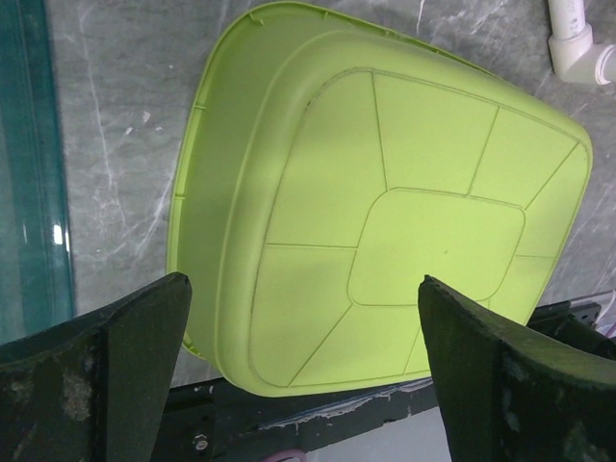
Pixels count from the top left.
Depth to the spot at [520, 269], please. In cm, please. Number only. 35.6
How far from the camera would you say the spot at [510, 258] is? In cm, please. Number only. 34.3
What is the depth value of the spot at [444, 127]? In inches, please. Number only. 10.1
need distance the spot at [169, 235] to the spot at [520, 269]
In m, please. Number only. 0.289
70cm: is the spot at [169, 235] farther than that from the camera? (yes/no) no
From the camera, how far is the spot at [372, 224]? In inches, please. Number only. 10.2
